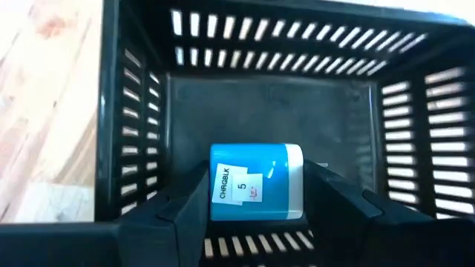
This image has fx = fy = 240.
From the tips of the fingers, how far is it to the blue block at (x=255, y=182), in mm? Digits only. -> 15
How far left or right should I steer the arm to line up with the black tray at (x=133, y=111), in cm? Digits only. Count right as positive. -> -5.4
